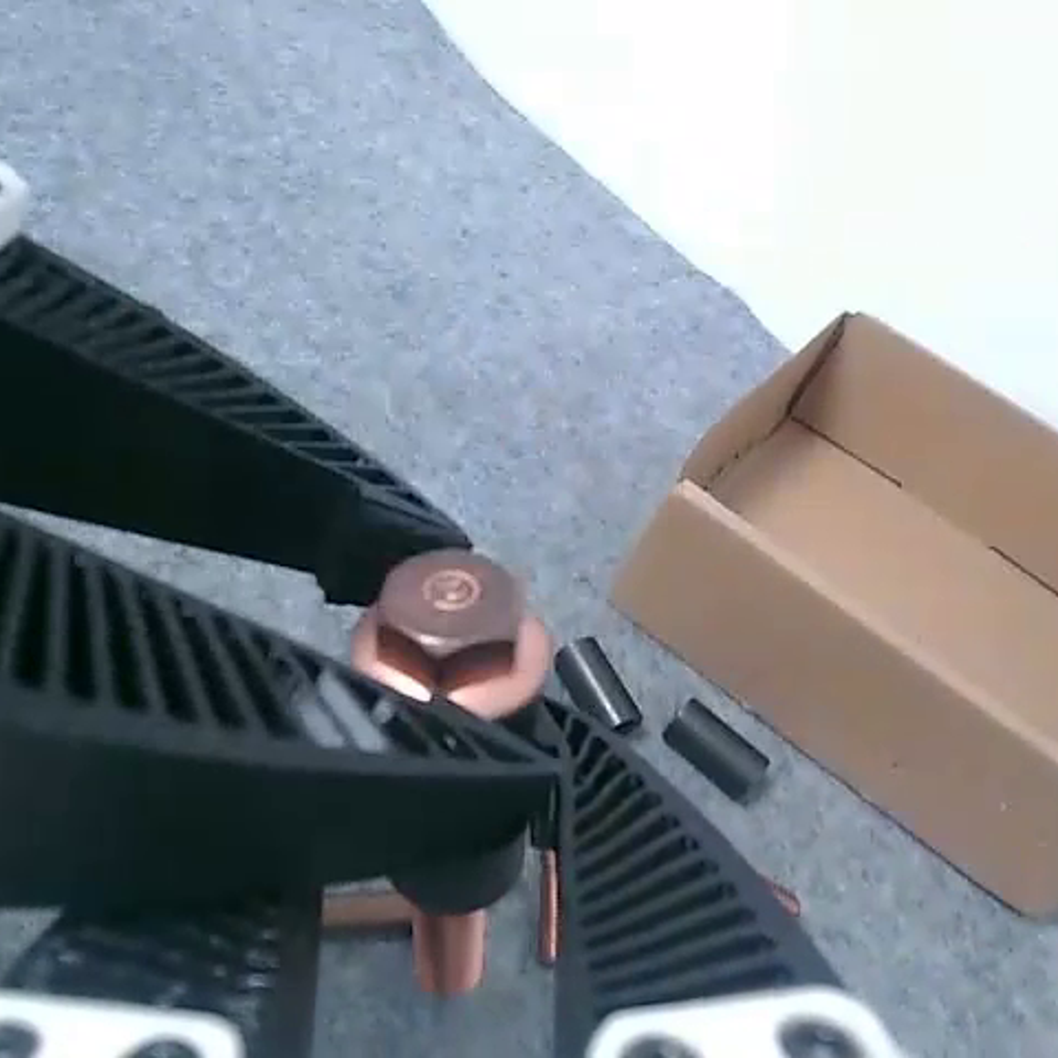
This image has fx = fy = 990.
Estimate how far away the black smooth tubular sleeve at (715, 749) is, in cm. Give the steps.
Physical size ≈ 3.7 cm
Edge pixels: (676, 716), (762, 789)
Size in pixels = √((762 − 676)² + (789 − 716)²) = 113 px
Depth = focal length × physical size ÷ size in pixels = 990 × 3.7 ÷ 113 = 32.4 cm
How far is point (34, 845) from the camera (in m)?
0.076
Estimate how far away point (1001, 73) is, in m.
0.434
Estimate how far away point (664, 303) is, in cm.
54.0
